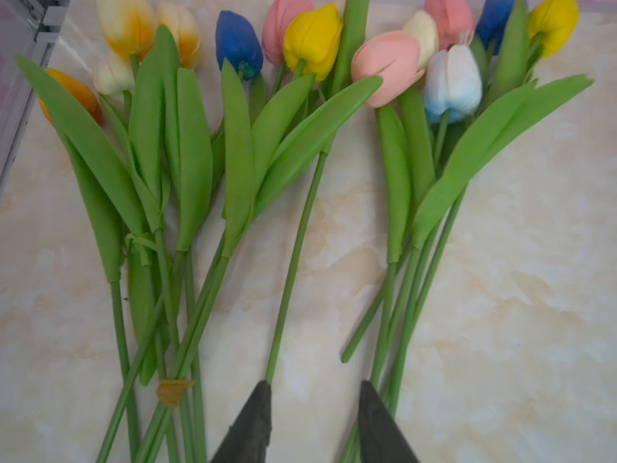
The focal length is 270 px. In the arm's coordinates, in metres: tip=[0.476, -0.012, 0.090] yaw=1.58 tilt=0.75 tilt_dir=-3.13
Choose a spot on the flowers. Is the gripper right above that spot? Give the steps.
Flowers: pixel (194, 160)
Spot straight below the gripper: (310, 367)
Error right in the picture ≈ -0.072 m
Error up in the picture ≈ 0.118 m
Picture right, in the arm's axes = (cos(yaw), sin(yaw)) = (cos(1.58), sin(1.58)) = (-0.009, 1.000)
Picture up, in the arm's axes = (-sin(yaw), cos(yaw)) = (-1.000, -0.009)
Move = error right * picture right + error up * picture up = -0.072 * (-0.009, 1.000) + 0.118 * (-1.000, -0.009) = (-0.117, -0.073) m
Goal = tip + move = (0.476, -0.012) + (-0.117, -0.073) = (0.359, -0.085) m
Length of the move = sqrt((-0.117)^2 + (-0.073)^2) = 0.138 m
Lined up (within 0.02 m)? 0.138 >= 0.02, so no
